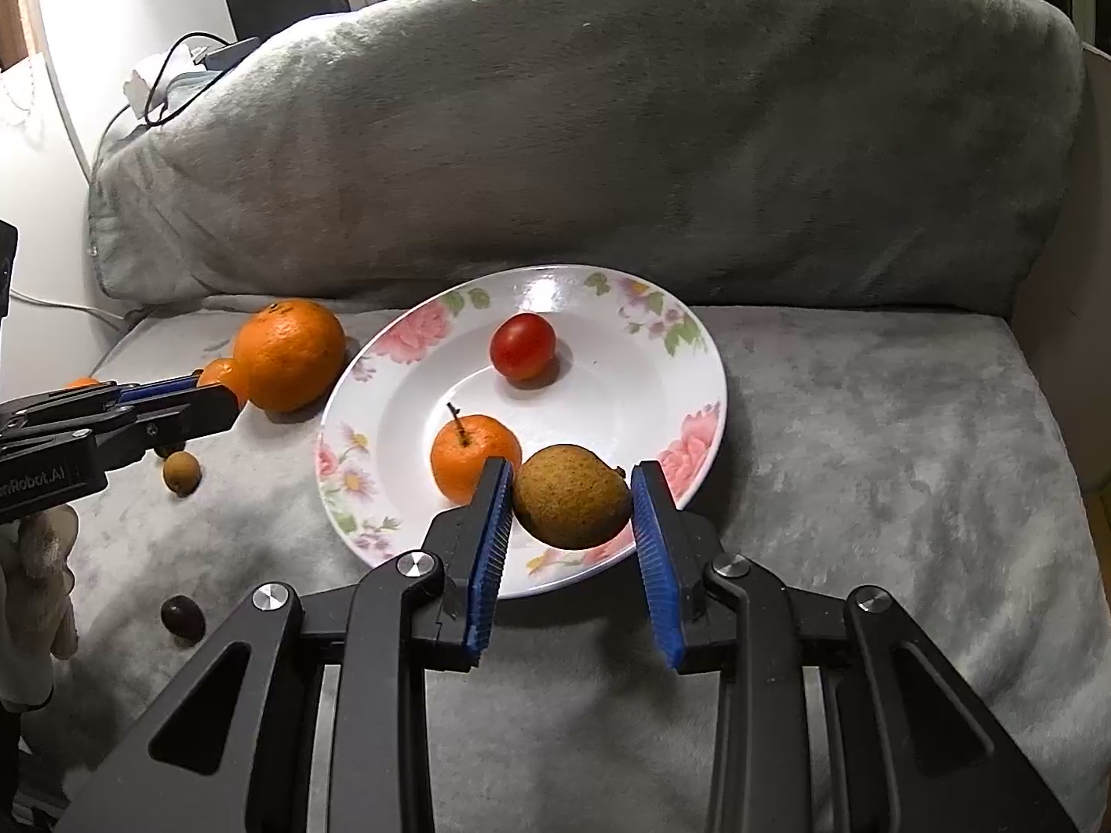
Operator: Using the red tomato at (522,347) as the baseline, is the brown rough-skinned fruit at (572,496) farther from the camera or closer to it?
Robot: closer
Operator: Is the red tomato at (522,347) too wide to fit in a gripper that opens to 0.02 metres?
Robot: yes
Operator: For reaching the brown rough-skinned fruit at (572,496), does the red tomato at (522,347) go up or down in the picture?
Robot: down
